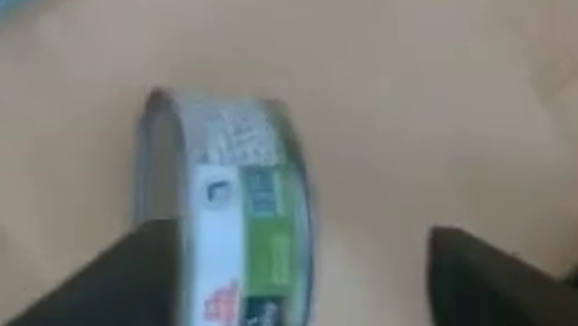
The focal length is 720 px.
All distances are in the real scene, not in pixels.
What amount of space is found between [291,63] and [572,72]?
11.8cm

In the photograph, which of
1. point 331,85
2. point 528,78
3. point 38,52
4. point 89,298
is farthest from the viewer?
point 528,78

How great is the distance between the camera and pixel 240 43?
24.5 cm

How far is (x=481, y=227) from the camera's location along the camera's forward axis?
289mm

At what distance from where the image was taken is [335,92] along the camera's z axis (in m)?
0.260

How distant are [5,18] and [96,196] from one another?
2.55 inches

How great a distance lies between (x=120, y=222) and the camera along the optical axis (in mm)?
244

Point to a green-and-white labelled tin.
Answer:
(238, 245)

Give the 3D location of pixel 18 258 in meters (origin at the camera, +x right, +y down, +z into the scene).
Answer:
(-0.090, 0.032, 0.235)

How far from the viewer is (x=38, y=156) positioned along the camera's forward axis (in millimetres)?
231

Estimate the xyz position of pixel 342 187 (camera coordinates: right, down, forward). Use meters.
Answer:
(0.019, 0.009, 0.267)

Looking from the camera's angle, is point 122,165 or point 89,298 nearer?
point 89,298

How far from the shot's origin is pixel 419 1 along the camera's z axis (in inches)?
10.39

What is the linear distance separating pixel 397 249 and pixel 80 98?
13.1 centimetres

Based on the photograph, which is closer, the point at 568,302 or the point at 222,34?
the point at 568,302

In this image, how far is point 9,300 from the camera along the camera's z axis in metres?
0.236

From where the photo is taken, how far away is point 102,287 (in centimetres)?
7.9

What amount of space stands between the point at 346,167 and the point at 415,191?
30 millimetres
